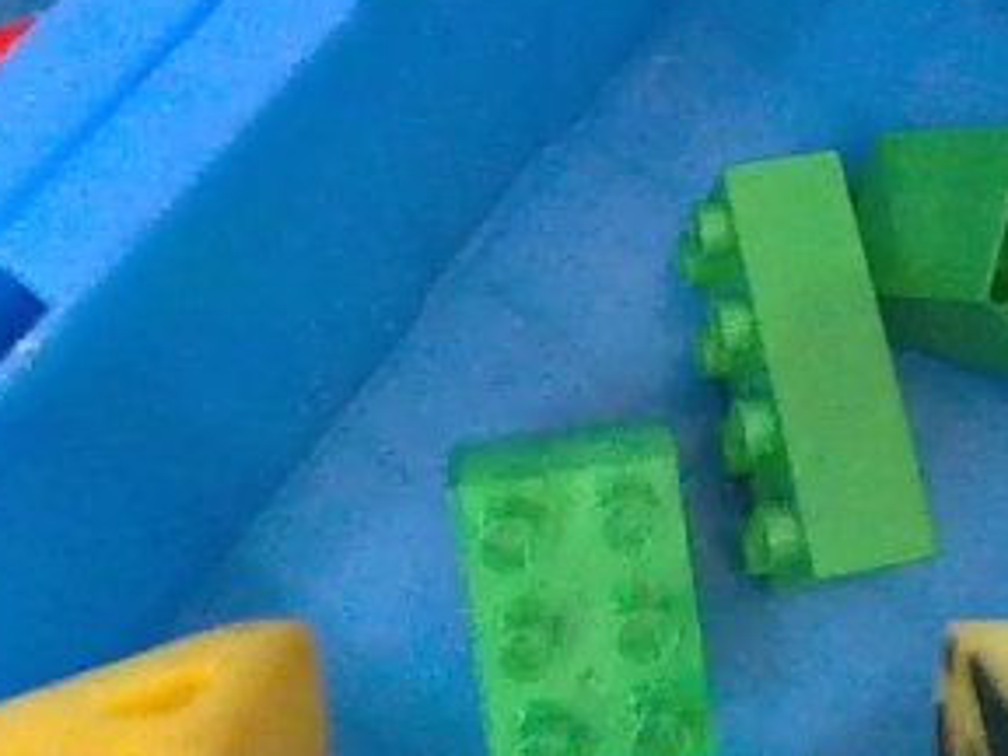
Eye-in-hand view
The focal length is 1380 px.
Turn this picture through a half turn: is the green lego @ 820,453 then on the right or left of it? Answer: Left
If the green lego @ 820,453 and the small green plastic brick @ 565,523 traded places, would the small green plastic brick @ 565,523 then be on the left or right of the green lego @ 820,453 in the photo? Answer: Right
